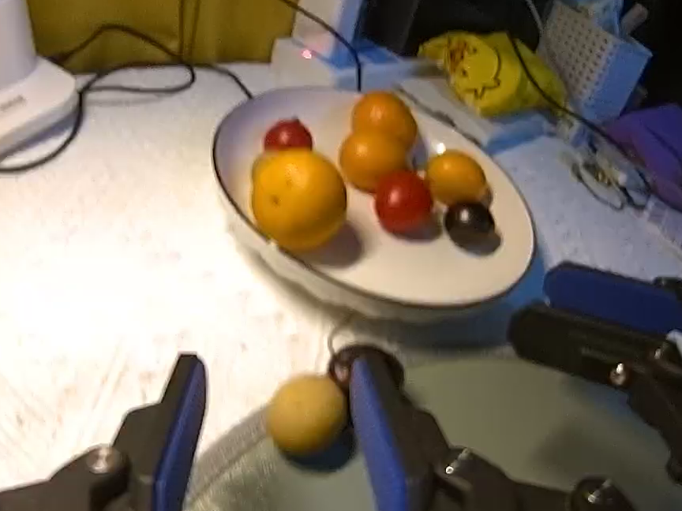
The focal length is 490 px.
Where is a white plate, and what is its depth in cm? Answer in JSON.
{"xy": [372, 272], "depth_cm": 22.3}
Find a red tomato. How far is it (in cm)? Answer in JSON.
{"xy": [403, 198], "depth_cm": 23.1}
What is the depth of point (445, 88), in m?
0.368
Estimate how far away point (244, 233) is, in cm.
20.1
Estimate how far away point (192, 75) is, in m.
0.339
